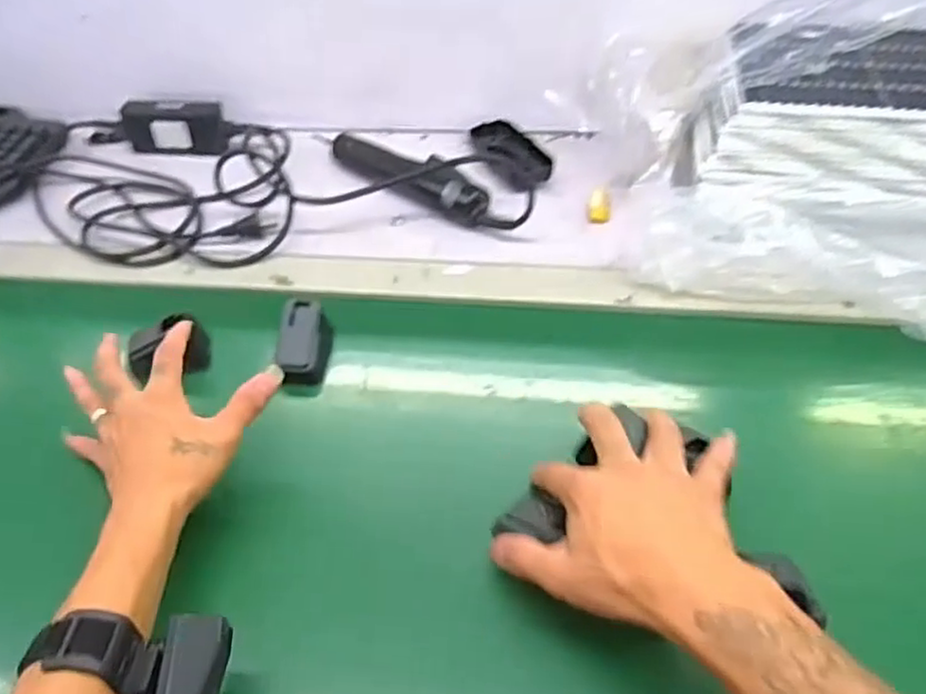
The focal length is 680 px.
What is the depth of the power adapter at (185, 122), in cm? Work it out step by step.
Edges: (119, 124), (231, 128)
True size ≈ 12.5 cm
Size in the image = √((231 − 119)² + (128 − 124)²) = 112 px
Distance = focal length × true size ÷ size in the image = 680 × 12.5 ÷ 112 = 75.9 cm
